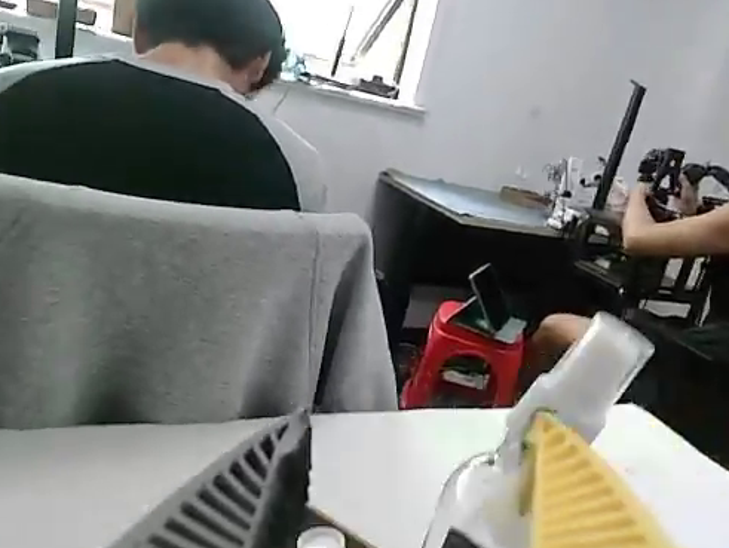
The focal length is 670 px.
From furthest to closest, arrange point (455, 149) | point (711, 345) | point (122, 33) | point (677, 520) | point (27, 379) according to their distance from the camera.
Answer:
1. point (455, 149)
2. point (122, 33)
3. point (711, 345)
4. point (677, 520)
5. point (27, 379)

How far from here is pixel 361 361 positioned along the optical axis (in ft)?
2.06

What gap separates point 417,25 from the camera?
8.031ft

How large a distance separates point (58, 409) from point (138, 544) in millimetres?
491

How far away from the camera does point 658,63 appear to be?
280.6 centimetres

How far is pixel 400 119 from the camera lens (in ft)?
8.24

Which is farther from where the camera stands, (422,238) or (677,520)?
(422,238)

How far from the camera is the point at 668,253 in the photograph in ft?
5.26

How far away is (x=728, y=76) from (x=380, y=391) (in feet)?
9.29

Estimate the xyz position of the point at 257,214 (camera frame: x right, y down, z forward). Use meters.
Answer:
(-0.088, -0.049, 0.555)

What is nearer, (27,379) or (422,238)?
(27,379)

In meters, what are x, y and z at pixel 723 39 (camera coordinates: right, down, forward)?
(1.521, -0.993, 2.867)

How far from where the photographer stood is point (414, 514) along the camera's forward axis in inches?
20.94

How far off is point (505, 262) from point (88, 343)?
6.310ft

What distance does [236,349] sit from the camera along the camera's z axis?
56.2 cm

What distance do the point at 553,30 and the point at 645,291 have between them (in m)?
1.31

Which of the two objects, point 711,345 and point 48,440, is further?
point 711,345

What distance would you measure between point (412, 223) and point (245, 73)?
147.7cm

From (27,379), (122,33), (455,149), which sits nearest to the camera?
(27,379)

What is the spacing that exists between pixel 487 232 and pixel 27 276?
1.93m

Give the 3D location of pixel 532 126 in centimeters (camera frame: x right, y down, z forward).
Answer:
(67.6, -59.2, 271.5)

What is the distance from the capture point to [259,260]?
0.55 metres

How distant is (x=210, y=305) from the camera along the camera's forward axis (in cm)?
54.1
